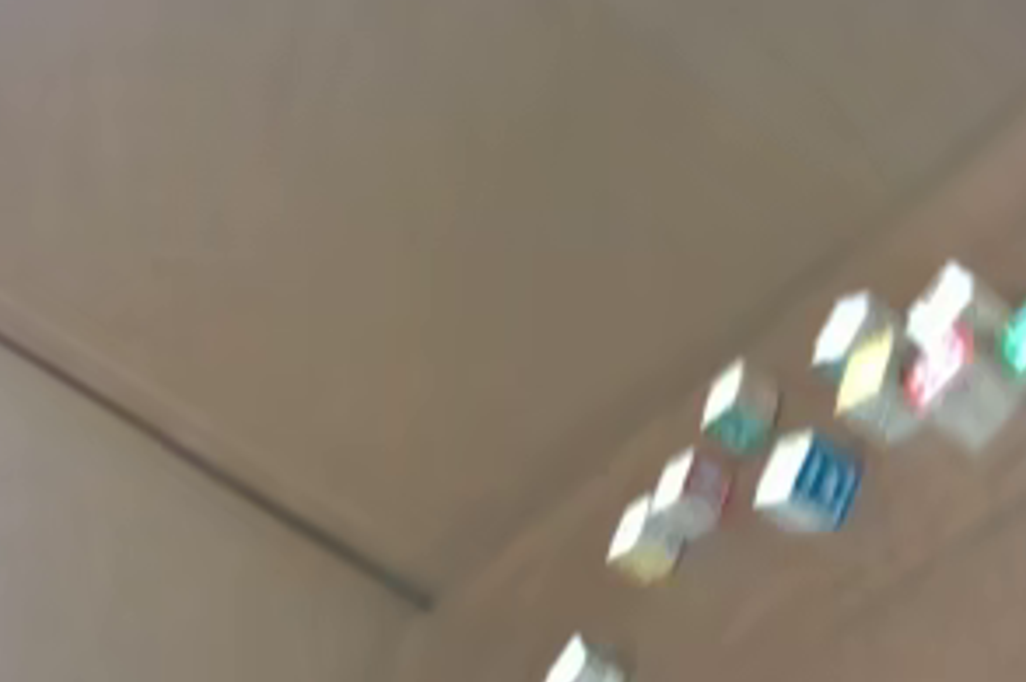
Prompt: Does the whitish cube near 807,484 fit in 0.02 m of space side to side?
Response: no

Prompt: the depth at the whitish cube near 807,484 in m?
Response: 0.503

